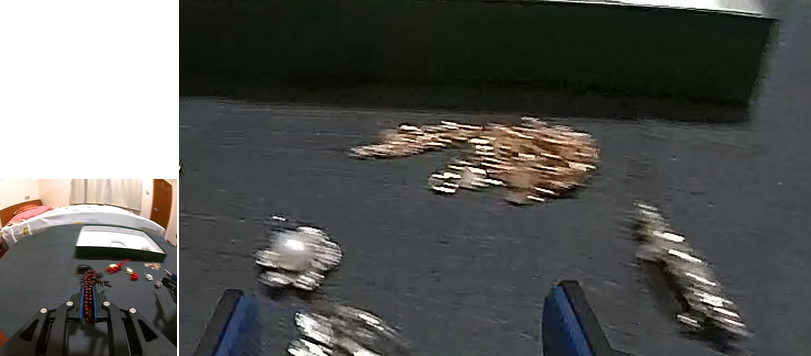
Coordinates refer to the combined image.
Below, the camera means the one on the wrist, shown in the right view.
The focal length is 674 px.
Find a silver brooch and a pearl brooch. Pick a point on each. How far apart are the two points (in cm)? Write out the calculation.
Silver brooch: pixel (345, 339), depth ≈ 14.4 cm
Pearl brooch: pixel (297, 255), depth ≈ 16.8 cm
Offset across the image ≈ 2.0 cm
Depth offset = 16.8 − 14.4 = 2.4 cm
Distance = √(offset across the image² + depth offset²) = √(2.0² + 2.4²) = 3.1 cm
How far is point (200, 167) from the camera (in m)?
0.20
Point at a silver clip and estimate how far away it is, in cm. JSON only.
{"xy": [683, 272], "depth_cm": 14.8}
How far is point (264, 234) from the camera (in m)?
0.18
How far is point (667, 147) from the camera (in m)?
0.19
